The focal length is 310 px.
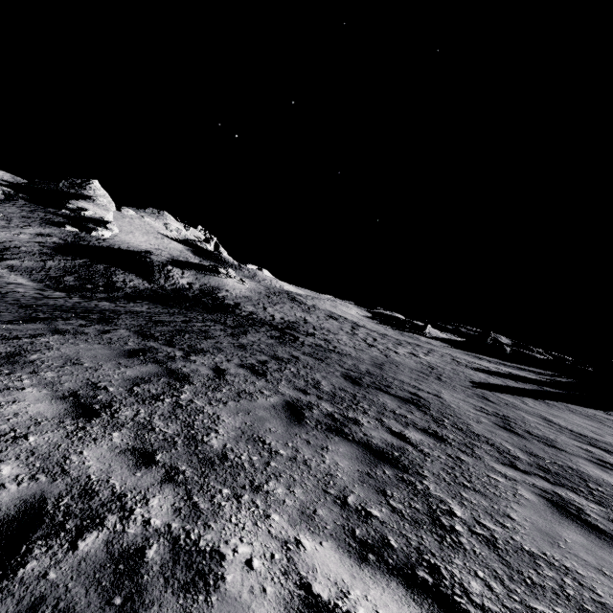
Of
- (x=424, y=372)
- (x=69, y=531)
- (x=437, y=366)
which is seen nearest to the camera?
(x=69, y=531)

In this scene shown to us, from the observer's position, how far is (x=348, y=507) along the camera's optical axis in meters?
3.08

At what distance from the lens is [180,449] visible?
3477 millimetres

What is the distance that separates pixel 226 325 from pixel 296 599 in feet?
48.8

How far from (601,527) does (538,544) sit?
155 cm

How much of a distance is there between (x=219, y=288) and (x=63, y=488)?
35.1 metres

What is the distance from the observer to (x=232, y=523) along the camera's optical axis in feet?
7.97

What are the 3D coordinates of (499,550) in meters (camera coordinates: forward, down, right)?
(2.91, 2.31, 1.83)

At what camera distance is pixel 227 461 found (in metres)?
3.45

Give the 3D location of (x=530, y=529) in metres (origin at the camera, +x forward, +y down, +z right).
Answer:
(3.37, 2.45, 2.46)

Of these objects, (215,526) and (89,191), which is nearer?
(215,526)

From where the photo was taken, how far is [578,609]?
7.86ft

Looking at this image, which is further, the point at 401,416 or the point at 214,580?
the point at 401,416

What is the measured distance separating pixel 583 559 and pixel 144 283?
111 feet

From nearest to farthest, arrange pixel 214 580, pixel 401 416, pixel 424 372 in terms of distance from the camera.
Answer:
pixel 214 580 < pixel 401 416 < pixel 424 372

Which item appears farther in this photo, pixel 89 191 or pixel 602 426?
pixel 89 191

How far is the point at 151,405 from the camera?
4.46 m

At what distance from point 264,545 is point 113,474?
1.53m

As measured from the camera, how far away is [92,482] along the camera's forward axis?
8.48 feet

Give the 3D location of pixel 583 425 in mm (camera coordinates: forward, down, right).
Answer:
(10945, 4258, 9902)

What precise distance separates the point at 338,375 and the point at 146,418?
621 cm

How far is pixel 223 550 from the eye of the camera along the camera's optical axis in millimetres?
2119

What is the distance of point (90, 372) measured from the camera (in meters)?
5.26
